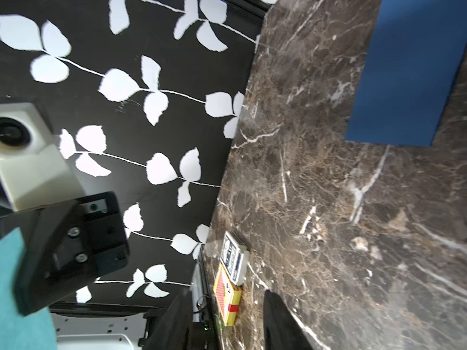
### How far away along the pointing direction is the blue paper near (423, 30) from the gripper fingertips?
roughly 12.1 cm

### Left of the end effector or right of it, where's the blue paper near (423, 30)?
right

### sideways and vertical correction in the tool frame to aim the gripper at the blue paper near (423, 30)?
right 14.6 cm, then up 11.7 cm

